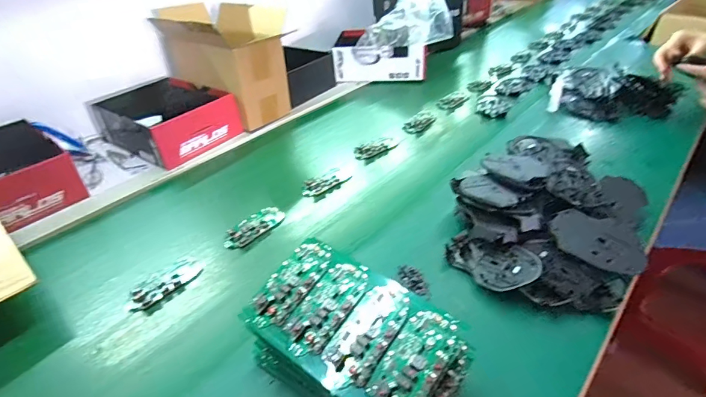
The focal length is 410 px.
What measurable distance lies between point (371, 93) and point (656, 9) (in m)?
1.42

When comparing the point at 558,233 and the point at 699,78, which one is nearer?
the point at 558,233

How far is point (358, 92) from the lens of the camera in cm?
115.2

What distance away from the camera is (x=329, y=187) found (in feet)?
2.31

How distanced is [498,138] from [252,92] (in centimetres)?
51.1

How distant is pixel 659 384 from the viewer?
1.11 m

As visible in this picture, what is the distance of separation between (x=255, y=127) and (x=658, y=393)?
125.7 centimetres

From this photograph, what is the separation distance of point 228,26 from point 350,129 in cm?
43.4

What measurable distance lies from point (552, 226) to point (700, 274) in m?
1.11

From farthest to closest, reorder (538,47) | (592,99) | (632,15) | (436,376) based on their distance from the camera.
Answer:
1. (632,15)
2. (538,47)
3. (592,99)
4. (436,376)

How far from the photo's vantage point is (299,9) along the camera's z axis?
4.862ft

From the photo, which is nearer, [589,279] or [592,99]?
[589,279]

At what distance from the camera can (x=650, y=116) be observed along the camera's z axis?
0.87 metres

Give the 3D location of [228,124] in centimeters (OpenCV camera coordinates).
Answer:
(-26.2, -15.7, 85.6)

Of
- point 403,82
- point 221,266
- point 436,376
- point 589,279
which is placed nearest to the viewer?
point 436,376

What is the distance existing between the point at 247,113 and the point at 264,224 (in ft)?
1.08

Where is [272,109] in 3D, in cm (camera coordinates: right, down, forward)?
(-18.1, -20.0, 90.9)

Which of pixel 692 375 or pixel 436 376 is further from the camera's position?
pixel 692 375

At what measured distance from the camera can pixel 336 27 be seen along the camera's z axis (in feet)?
4.45

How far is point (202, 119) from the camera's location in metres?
0.81

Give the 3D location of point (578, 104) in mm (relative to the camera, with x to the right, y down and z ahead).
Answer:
(490, -205, 884)

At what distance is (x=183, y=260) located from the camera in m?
0.58

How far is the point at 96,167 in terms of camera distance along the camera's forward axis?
79.9 centimetres
